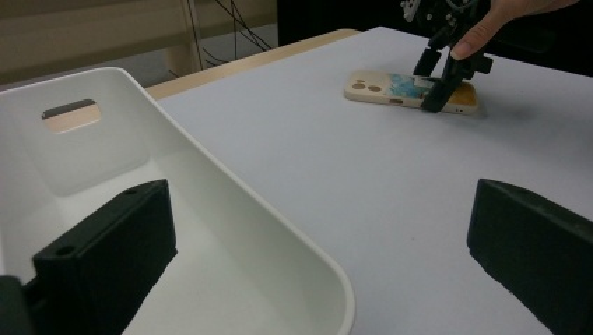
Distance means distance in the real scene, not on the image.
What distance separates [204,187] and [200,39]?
168.7cm

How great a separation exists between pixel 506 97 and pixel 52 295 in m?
0.51

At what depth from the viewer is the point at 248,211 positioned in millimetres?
153

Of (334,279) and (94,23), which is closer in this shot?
(334,279)

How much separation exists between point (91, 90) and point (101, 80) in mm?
12

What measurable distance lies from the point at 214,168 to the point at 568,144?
385mm

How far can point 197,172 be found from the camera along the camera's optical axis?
0.19m

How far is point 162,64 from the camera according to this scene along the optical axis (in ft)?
7.29

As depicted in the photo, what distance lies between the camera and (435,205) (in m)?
0.27

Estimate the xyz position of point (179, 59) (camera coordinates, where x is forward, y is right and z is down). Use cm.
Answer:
(187.1, -71.9, -67.4)

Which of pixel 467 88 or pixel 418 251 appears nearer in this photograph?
pixel 418 251

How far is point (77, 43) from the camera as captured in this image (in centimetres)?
133.4

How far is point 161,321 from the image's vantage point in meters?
0.19

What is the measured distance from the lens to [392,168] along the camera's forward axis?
11.93 inches

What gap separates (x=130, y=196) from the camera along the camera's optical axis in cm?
7.9

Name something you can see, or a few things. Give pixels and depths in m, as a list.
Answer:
- white tray [231, 210]: 0.175 m

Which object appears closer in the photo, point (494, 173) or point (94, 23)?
point (494, 173)

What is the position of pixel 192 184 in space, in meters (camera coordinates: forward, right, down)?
(0.222, -0.076, 0.012)
